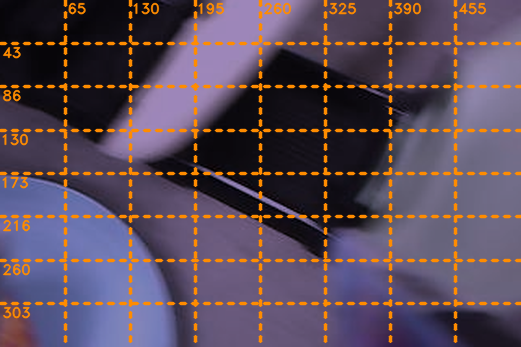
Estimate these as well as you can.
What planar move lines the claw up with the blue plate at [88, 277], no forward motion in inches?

1.8 left, 6.3 down

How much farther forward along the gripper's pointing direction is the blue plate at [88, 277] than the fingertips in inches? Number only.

9.0

